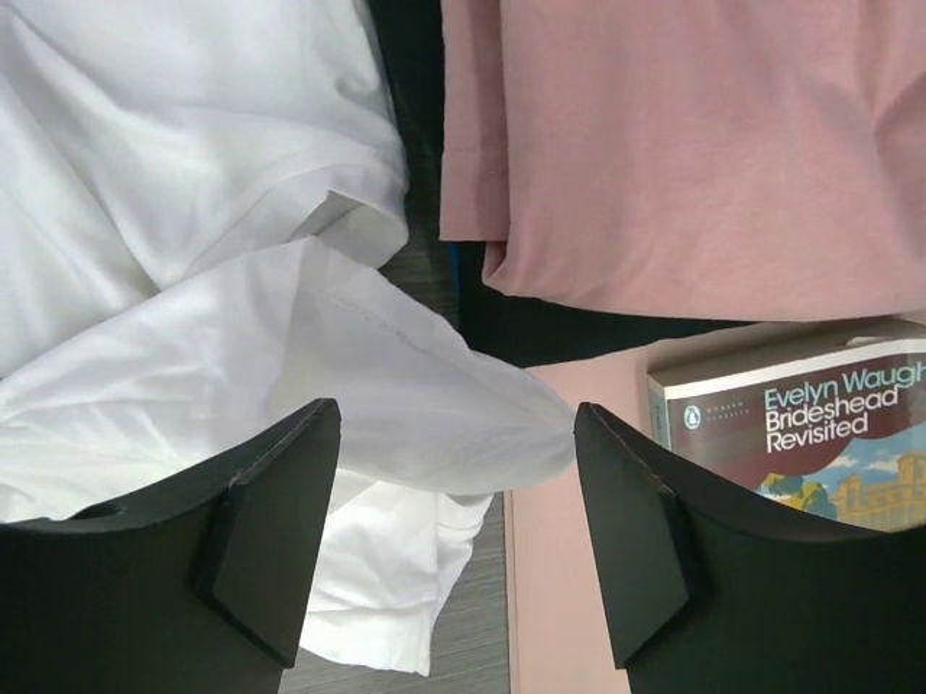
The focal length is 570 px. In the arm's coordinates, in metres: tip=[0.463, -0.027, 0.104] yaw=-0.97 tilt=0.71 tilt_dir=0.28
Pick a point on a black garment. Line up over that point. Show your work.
Black garment: at (523, 331)
Where the gripper would land: (423, 373)
Offset right in the image: about 0.037 m
Offset up in the image: about 0.011 m
Image right, in the arm's axes = (cos(yaw), sin(yaw)) = (cos(-0.97), sin(-0.97)) = (0.565, -0.825)
Image up, in the arm's axes = (-sin(yaw), cos(yaw)) = (0.825, 0.565)
Move = offset right * image right + offset up * image up = 0.037 * (0.565, -0.825) + 0.011 * (0.825, 0.565) = (0.030, -0.024) m
New position = tip + move = (0.463, -0.027) + (0.030, -0.024) = (0.493, -0.051) m
Length of the move = sqrt(0.030^2 + (-0.024)^2) = 0.038 m
Already lined up (within 0.02 m)? 0.038 >= 0.02, so no
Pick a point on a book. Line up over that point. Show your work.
Book: at (812, 420)
Where the gripper would land: (423, 373)
Offset right in the image: about 0.175 m
Offset up in the image: about -0.034 m
Image right, in the arm's axes = (cos(yaw), sin(yaw)) = (cos(-0.97), sin(-0.97)) = (0.565, -0.825)
Image up, in the arm's axes = (-sin(yaw), cos(yaw)) = (0.825, 0.565)
Move = offset right * image right + offset up * image up = 0.175 * (0.565, -0.825) + (-0.034) * (0.825, 0.565) = (0.071, -0.164) m
New position = tip + move = (0.463, -0.027) + (0.071, -0.164) = (0.534, -0.191) m
Length of the move = sqrt(0.071^2 + (-0.164)^2) = 0.179 m
Already lined up (within 0.02 m)? 0.179 >= 0.02, so no
